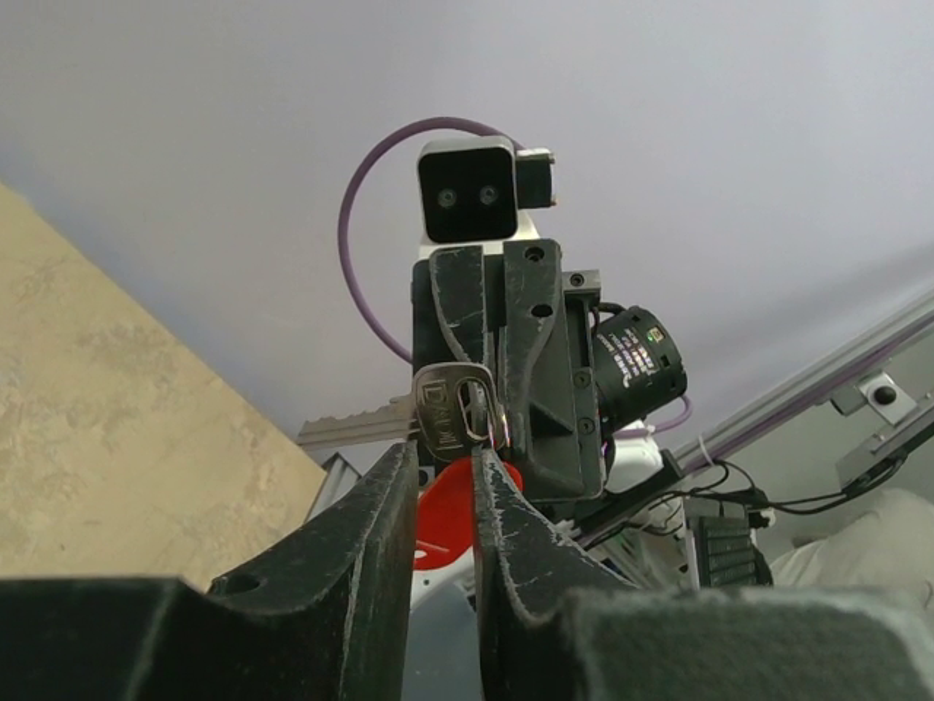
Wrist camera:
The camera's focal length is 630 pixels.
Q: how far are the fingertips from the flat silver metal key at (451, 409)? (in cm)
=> Approx. 1.2 cm
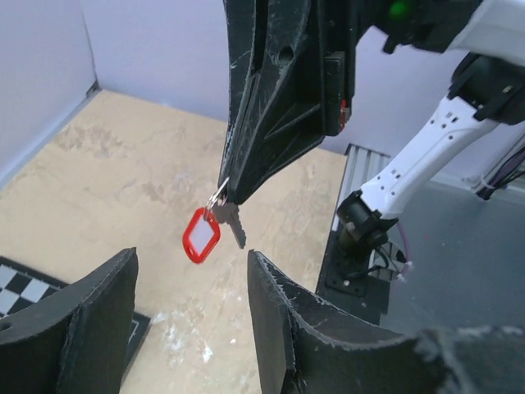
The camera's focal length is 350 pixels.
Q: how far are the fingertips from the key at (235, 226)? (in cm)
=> Approx. 6.7 cm
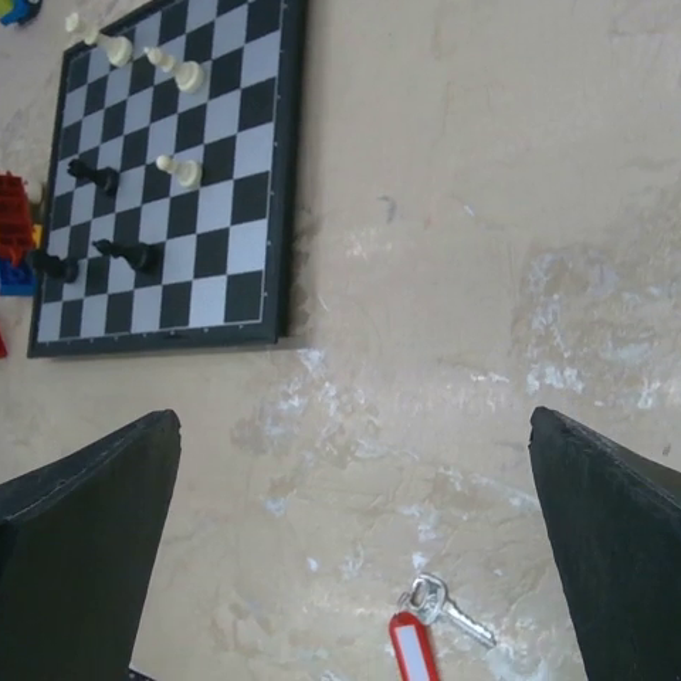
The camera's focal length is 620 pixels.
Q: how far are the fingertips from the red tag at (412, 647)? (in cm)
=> Approx. 23.7 cm
